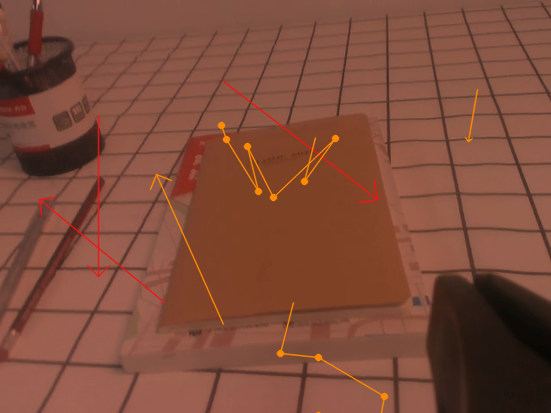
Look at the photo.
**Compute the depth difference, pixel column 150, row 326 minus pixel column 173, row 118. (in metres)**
-0.269 m.

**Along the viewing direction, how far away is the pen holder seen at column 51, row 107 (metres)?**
0.479 m.

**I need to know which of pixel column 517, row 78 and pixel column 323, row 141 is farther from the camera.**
Pixel column 517, row 78.

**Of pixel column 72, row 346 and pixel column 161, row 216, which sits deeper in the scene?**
Pixel column 161, row 216.

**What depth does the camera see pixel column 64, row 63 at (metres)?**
0.477 m.

